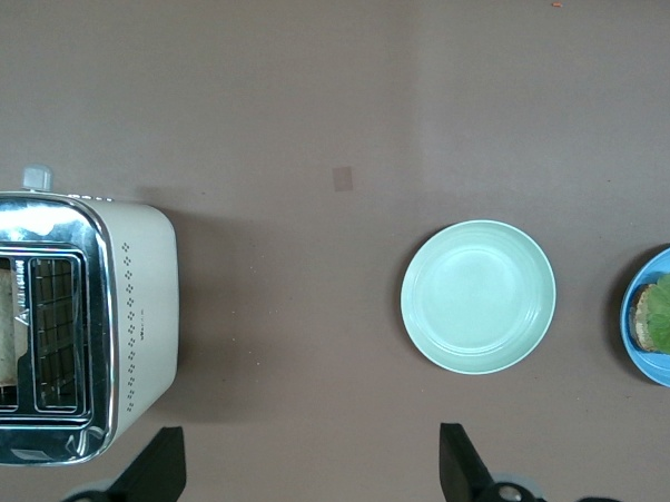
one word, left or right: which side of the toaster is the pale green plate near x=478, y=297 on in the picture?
right
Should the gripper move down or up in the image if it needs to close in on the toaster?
up
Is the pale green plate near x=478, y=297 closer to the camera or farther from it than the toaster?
farther
